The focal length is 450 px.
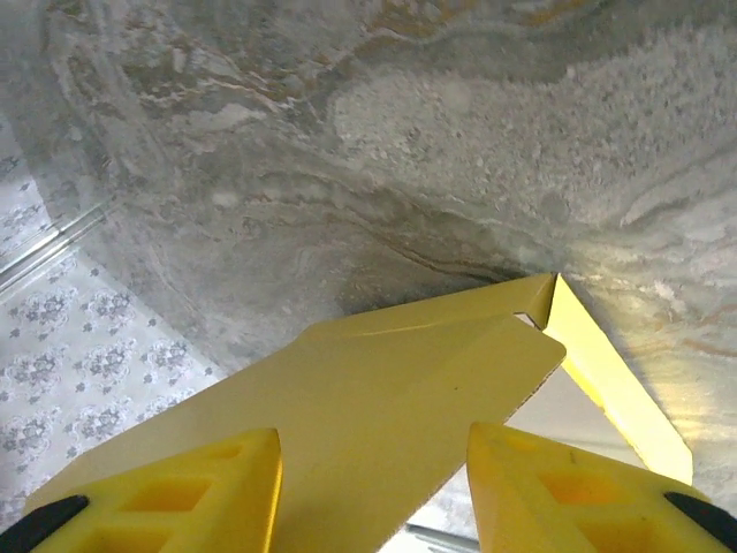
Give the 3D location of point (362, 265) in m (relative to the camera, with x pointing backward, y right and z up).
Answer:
(-0.272, -0.005, 0.007)

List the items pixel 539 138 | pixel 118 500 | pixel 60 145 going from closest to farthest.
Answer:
pixel 118 500, pixel 539 138, pixel 60 145

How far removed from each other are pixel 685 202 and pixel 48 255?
2.563ft

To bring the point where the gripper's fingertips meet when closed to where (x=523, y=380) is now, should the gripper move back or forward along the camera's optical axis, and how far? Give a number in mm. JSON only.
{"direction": "forward", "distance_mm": 42}

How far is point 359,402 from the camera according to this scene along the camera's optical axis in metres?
0.154

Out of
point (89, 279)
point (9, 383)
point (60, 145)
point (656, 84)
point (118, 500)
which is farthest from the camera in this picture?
point (89, 279)

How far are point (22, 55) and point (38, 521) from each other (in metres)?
0.402

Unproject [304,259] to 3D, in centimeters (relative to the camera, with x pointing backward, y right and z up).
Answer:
(-30.8, -4.5, 1.2)

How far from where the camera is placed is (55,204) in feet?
1.889

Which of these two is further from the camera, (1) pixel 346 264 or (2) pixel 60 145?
(2) pixel 60 145

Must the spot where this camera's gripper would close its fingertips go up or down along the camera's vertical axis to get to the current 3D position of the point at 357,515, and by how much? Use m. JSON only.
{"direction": "down", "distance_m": 0.019}

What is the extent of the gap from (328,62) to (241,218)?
160 mm

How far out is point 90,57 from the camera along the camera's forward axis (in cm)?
28.2

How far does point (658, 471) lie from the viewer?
0.196 meters

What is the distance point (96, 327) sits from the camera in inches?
26.32

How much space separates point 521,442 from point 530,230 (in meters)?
0.121

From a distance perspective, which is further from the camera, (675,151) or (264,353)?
(264,353)

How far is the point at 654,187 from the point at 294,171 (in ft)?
0.557

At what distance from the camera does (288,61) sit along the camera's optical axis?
194mm

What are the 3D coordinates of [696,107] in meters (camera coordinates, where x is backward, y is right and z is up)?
(-0.123, 0.090, 0.047)

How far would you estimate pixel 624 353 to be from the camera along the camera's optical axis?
201mm

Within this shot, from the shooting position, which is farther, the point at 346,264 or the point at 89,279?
the point at 89,279

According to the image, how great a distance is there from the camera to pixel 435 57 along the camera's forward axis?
0.156 metres

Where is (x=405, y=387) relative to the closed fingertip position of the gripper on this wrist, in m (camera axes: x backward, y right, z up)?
(-0.054, 0.011, -0.001)

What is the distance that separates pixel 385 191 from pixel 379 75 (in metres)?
0.057

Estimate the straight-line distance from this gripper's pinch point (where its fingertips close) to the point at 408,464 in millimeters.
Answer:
25

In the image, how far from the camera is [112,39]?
0.256m
